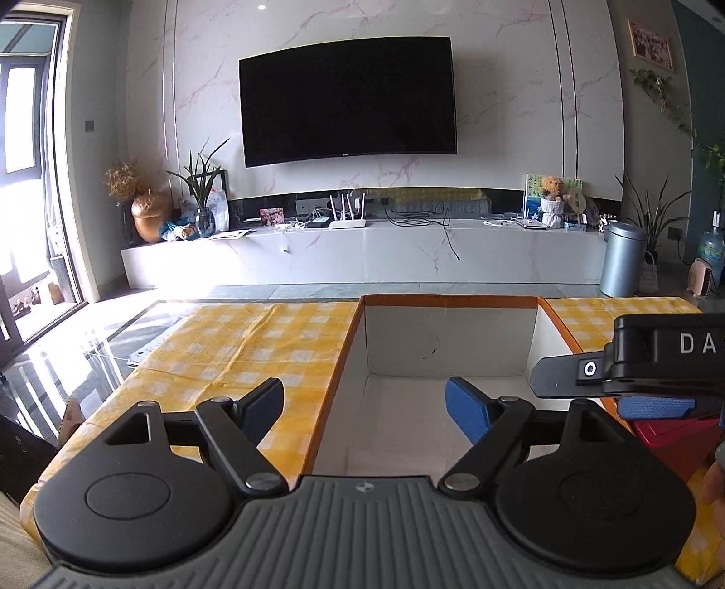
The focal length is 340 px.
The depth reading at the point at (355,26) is 4.6 feet.
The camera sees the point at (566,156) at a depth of 5.2 feet.
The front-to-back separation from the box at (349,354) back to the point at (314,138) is 4.4 feet.
